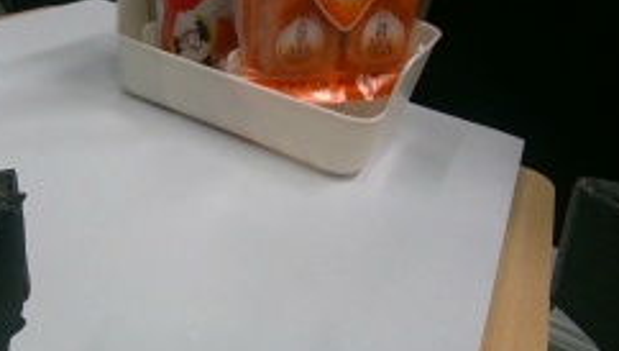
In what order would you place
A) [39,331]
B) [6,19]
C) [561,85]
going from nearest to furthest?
[39,331] < [6,19] < [561,85]

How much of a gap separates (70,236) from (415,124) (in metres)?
0.34

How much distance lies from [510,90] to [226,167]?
0.52m

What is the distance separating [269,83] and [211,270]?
6.09 inches

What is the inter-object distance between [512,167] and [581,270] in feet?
1.38

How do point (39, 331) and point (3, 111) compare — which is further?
point (3, 111)

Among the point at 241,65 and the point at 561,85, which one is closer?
the point at 241,65

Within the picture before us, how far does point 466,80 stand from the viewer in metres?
0.81

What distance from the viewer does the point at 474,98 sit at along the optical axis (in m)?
0.81

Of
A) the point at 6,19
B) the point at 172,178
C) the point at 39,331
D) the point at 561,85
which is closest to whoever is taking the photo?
the point at 39,331

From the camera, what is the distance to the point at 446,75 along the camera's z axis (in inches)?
32.26

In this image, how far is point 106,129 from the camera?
389 millimetres

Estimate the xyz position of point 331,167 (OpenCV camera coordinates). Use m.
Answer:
(0.014, -0.005, 0.400)

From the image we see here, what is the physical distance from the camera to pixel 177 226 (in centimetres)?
31.4

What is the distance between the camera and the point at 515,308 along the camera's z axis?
337mm

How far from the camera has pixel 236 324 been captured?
0.26 m

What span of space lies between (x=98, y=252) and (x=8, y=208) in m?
0.22

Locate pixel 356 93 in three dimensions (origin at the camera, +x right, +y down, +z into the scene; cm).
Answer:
(3.2, -5.8, 40.0)

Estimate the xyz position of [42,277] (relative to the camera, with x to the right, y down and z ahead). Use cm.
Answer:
(-13.0, 5.0, 25.5)

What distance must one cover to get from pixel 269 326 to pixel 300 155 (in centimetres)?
16.3

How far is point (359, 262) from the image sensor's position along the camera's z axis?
1.077 ft

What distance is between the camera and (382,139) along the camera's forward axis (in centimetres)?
43.4

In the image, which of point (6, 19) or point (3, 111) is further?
point (6, 19)
